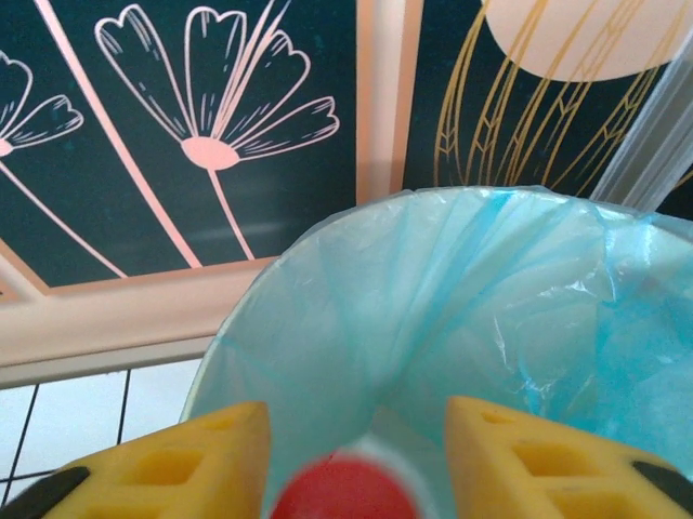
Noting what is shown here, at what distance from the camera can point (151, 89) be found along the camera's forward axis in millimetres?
283

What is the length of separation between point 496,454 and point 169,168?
330 millimetres

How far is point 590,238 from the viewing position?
217mm

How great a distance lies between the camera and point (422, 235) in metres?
0.229

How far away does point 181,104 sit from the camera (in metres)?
0.295

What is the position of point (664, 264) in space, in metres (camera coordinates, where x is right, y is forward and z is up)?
(0.152, 0.202, 0.000)

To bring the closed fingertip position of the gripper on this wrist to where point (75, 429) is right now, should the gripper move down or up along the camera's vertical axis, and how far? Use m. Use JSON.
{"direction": "down", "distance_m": 0.139}

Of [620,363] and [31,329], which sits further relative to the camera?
[31,329]

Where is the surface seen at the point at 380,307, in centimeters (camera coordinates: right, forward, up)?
(1.9, 23.9, -2.4)

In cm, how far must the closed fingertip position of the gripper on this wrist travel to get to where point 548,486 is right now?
4.4

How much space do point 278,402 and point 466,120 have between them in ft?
0.871

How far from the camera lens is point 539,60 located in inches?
12.38

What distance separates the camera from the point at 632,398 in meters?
0.213

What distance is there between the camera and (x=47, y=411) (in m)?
0.455

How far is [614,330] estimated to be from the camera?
8.62 inches

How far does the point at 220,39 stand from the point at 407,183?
195mm

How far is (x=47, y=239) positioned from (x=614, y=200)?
0.537m

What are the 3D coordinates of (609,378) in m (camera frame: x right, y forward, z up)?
(0.138, 0.222, -0.060)

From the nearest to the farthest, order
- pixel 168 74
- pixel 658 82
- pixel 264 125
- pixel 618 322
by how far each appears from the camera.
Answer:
pixel 618 322 → pixel 168 74 → pixel 264 125 → pixel 658 82

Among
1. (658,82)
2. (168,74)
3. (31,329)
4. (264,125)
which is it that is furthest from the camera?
(31,329)

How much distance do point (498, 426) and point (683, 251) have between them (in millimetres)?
182

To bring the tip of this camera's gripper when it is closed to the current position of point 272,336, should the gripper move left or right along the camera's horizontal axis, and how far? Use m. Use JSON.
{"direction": "left", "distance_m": 0.036}

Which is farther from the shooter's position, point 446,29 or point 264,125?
point 264,125

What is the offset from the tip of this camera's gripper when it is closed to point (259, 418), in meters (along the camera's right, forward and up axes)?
(-0.020, -0.007, 0.003)

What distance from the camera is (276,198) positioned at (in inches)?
14.87

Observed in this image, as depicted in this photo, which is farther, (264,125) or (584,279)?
(264,125)

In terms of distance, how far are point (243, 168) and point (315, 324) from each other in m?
0.184
